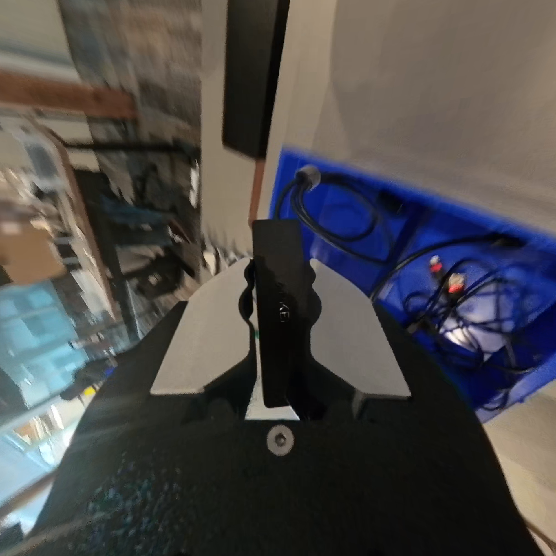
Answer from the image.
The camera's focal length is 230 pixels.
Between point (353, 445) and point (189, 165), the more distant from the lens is point (189, 165).
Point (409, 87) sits 229 mm from the camera.
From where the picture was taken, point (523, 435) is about 266 mm away.
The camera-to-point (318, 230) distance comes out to 189 mm.
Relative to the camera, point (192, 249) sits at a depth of 2106 mm.
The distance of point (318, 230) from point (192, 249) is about 2092 mm.
